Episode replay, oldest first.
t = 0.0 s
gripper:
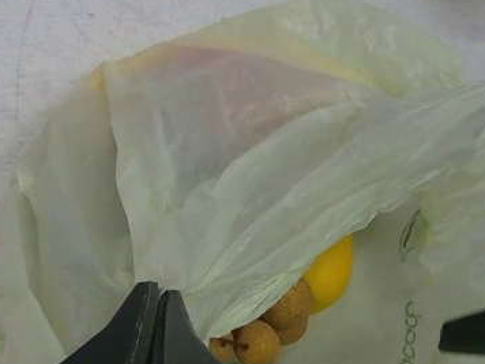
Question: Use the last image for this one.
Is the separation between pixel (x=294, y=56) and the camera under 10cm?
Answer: no

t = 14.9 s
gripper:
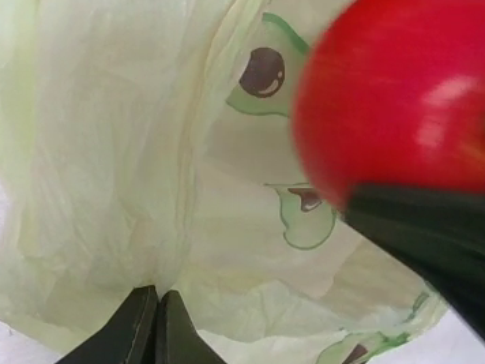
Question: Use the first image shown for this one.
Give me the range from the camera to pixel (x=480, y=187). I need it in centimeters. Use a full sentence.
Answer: Measured from the camera, pixel (x=480, y=187) is 25cm away.

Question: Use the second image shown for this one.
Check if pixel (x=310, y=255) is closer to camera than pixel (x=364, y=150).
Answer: no

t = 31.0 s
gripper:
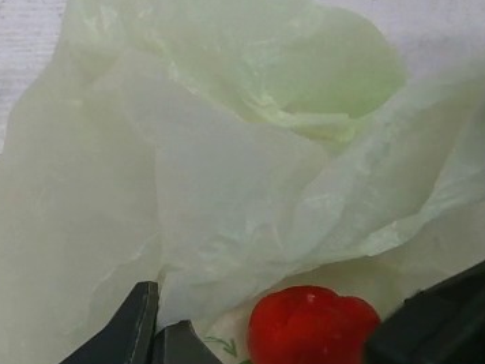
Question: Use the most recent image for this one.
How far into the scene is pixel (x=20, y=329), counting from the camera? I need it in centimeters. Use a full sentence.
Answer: The distance from the camera to pixel (x=20, y=329) is 23cm.

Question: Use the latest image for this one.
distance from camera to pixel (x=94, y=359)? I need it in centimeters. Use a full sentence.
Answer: In camera coordinates, pixel (x=94, y=359) has a depth of 9cm.

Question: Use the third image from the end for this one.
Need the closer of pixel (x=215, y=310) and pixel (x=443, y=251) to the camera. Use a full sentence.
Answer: Of pixel (x=215, y=310) and pixel (x=443, y=251), the one in front from the camera's view is pixel (x=215, y=310).

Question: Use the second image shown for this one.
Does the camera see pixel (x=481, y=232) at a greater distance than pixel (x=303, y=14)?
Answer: no

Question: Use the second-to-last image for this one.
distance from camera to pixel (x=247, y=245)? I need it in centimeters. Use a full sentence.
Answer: The depth at pixel (x=247, y=245) is 26cm.

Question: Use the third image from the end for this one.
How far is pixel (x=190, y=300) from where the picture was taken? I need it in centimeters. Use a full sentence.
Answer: From the lens, pixel (x=190, y=300) is about 15cm away.

